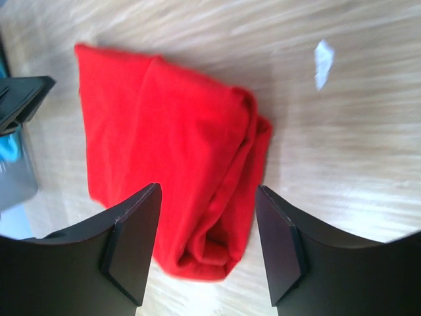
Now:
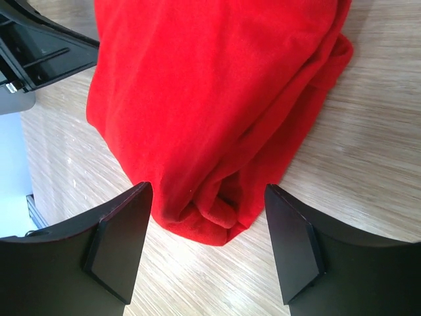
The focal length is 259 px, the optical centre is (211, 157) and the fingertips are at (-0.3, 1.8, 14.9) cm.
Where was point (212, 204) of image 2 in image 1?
[203, 251]
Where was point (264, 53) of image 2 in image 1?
[213, 141]
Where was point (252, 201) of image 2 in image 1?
[237, 238]
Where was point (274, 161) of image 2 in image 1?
[244, 206]
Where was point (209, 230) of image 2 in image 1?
[208, 270]
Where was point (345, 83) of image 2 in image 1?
[273, 145]
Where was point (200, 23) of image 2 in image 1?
[167, 122]
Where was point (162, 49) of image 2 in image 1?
[143, 143]
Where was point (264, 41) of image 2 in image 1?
[211, 132]
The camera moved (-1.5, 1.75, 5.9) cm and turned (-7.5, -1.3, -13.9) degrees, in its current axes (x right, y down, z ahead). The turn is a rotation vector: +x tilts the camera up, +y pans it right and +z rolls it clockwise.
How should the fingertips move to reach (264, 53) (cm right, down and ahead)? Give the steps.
Match in image 1: (213, 141)
Lens distortion: small
Without the rotation = (213, 141) rotated by (7.5, 1.3, 13.9) degrees = (227, 108)
Shift in y = 108 - 53 = 55 px
Pixels from centre = 108 - 157 = -49 px
Depth = (focal length * move down - pixels from centre * move ahead) / shift = (259 * 1.75 - (-49) * 5.9) / 55 = (453.25 - (-289.1)) / 55 = 742.35 / 55 = 13.5 cm
Right of the camera = (x - centre x) * depth / focal length = (264 - 211) * 13.5 / 259 = 2.8 cm
Down from the camera = (y - centre y) * depth / focal length = (53 - 157) * 13.5 / 259 = -5.4 cm
Offset = (right, down, depth) - fingertips = (2.8, -5.4, 13.5) - (-0.3, 1.8, 14.9) = (3.1, -7.2, -1.4) cm
Between the fingers? no
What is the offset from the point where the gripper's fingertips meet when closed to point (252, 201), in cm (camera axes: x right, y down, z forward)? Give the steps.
Match in image 1: (237, 238)
Lens distortion: small
Without the rotation = (237, 238) rotated by (7.5, 1.3, 13.9) degrees = (226, 207)
Shift in x = 226 - 252 = -26 px
Pixels from centre = 226 - 211 = 15 px
Depth = (focal length * move right - pixels from centre * move ahead) / shift = (259 * (-1.5) - 15 * 5.9) / (-26) = (-388.5 - 88.5) / (-26) = -477 / (-26) = 18.3 cm
Right of the camera = (x - centre x) * depth / focal length = (252 - 211) * 18.3 / 259 = 2.9 cm
Down from the camera = (y - centre y) * depth / focal length = (201 - 157) * 18.3 / 259 = 3.1 cm
Offset = (right, down, depth) - fingertips = (2.9, 3.1, 18.3) - (-0.3, 1.8, 14.9) = (3.2, 1.3, 3.4) cm
Between the fingers? no
